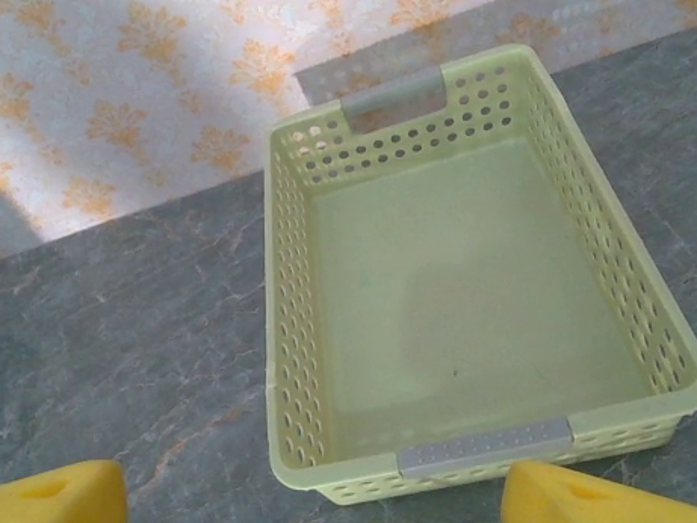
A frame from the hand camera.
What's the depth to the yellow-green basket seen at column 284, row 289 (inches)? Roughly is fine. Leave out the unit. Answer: 15
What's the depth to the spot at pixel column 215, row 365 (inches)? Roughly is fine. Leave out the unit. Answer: 18
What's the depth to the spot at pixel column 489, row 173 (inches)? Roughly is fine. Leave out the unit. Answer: 19
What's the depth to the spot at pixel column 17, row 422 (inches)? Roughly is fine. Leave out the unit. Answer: 19
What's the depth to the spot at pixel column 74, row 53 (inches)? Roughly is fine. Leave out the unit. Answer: 18
